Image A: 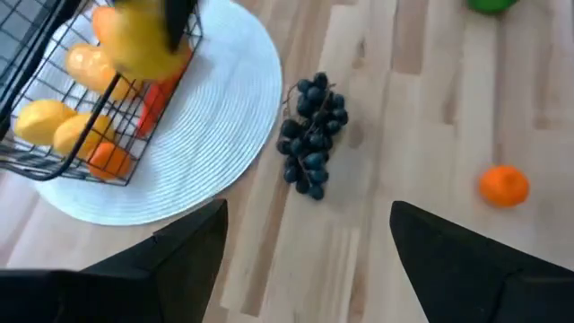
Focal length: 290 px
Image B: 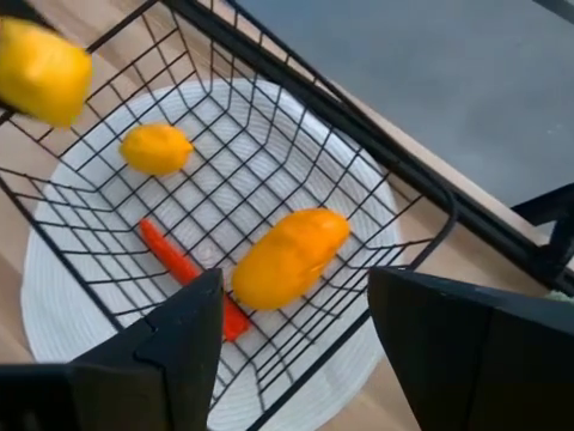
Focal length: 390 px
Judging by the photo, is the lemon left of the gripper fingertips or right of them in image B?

left

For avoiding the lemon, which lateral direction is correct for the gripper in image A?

right

